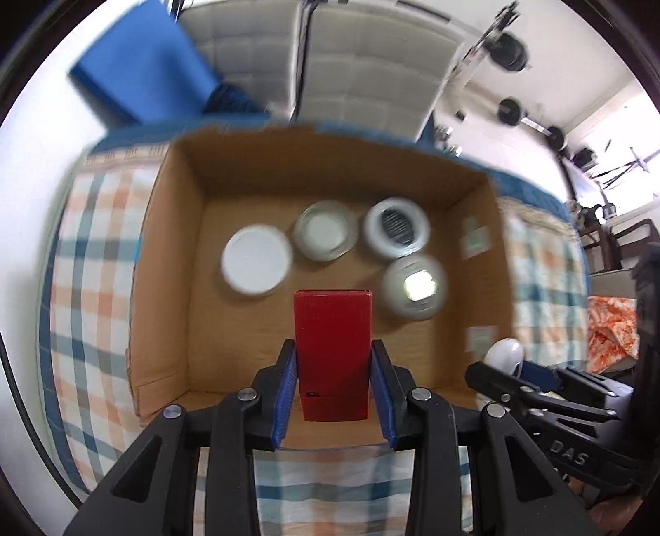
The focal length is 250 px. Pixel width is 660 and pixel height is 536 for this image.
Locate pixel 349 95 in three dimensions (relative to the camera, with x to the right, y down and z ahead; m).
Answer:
(0.050, -0.519, 0.576)

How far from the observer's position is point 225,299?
261 millimetres

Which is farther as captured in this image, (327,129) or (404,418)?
(327,129)

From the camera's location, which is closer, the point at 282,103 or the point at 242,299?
the point at 242,299

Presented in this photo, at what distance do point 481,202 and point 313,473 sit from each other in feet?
1.25

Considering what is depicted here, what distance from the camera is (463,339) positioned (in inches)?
10.90

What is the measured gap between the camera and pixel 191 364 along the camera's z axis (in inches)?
9.49

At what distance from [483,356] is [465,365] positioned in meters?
0.03

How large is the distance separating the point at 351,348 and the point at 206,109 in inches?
30.56

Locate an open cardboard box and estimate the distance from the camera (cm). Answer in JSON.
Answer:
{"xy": [165, 256], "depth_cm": 19.5}

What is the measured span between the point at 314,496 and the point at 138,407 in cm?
24.0

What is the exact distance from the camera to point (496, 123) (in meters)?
1.51

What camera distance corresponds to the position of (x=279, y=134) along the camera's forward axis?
0.20m

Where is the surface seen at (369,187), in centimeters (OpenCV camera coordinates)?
(4.5, -10.9, 28.2)

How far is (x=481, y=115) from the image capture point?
4.869 feet

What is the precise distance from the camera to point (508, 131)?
60.08 inches

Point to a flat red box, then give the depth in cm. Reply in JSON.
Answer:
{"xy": [332, 355], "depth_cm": 11.1}

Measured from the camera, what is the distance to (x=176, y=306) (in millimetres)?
221

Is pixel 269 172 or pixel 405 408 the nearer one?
pixel 405 408
